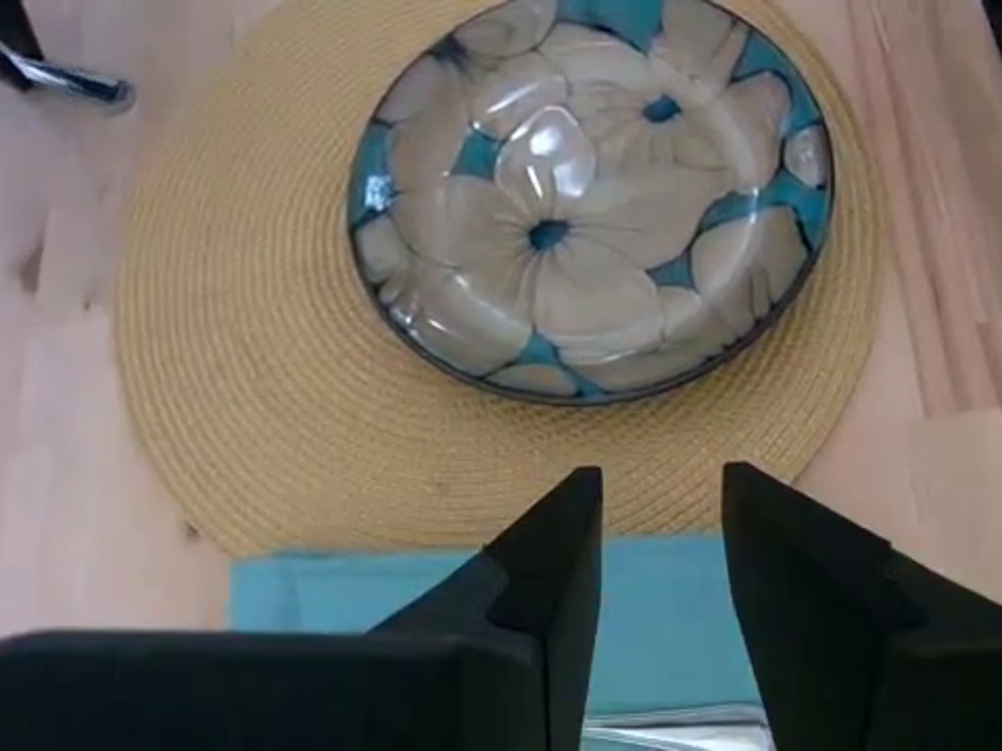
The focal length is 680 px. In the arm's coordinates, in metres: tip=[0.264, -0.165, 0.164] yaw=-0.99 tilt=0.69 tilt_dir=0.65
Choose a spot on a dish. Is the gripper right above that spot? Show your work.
Dish: pixel (591, 192)
Going straight down, the gripper lands at: (655, 569)
Gap right in the image: about -0.024 m
Gap up in the image: about 0.169 m
Image right, in the arm's axes = (cos(yaw), sin(yaw)) = (cos(-0.99), sin(-0.99)) = (0.549, -0.836)
Image up, in the arm's axes = (-sin(yaw), cos(yaw)) = (0.836, 0.549)
Move = gap right * image right + gap up * image up = -0.024 * (0.549, -0.836) + 0.169 * (0.836, 0.549) = (0.128, 0.113) m
Target = tip + move = (0.264, -0.165) + (0.128, 0.113) = (0.392, -0.052) m
Length of the move = sqrt(0.128^2 + 0.113^2) = 0.171 m
Lined up (within 0.02 m)? 0.171 >= 0.02, so no
